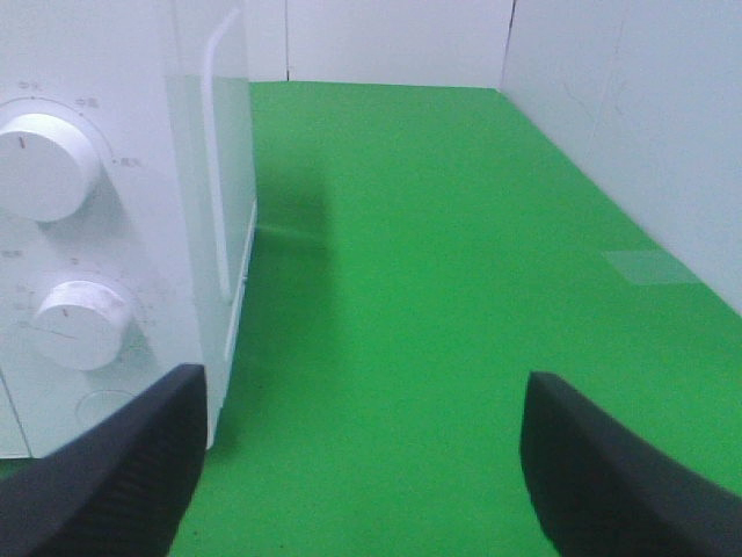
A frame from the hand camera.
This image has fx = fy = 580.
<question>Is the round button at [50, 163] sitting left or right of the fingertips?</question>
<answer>left</answer>
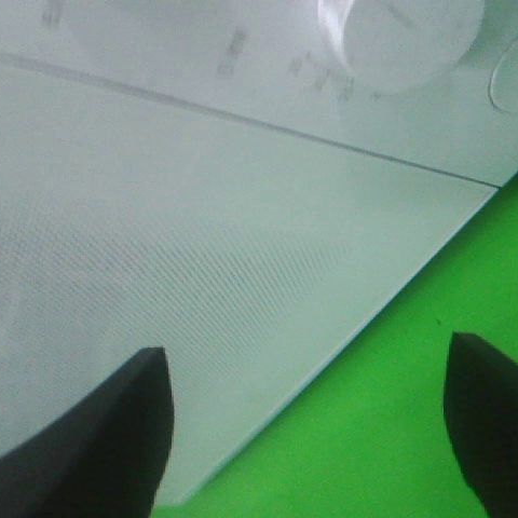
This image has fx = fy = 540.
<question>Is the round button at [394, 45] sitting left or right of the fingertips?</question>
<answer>right</answer>
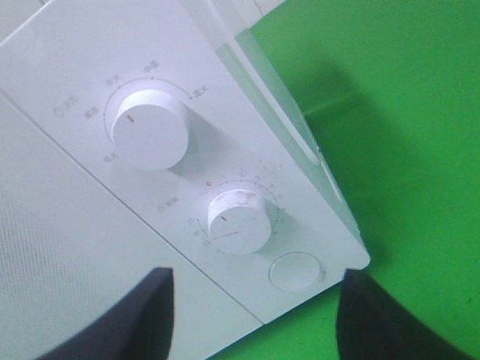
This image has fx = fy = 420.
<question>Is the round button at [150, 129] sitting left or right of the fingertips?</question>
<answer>left</answer>
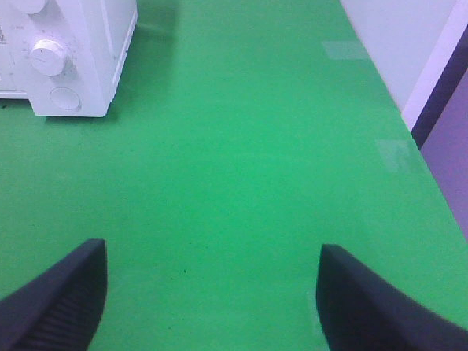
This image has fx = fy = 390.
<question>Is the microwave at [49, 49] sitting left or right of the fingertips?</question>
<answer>left</answer>
